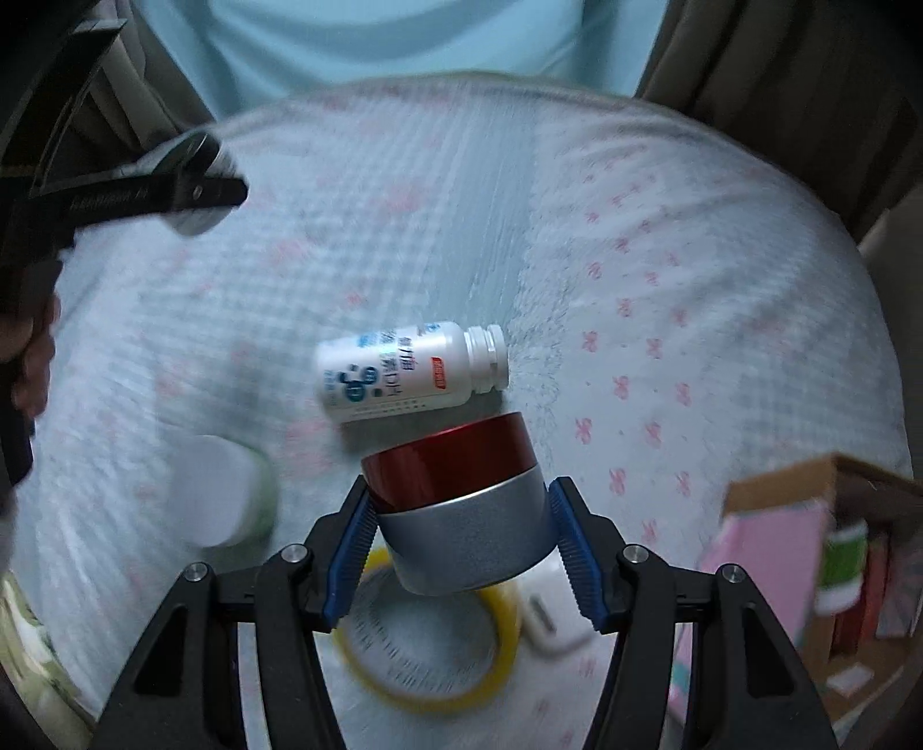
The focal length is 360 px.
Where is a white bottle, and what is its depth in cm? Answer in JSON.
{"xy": [405, 374], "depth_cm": 18.0}
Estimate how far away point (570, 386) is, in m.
0.207
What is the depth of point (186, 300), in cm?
25.3
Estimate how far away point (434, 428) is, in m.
0.204
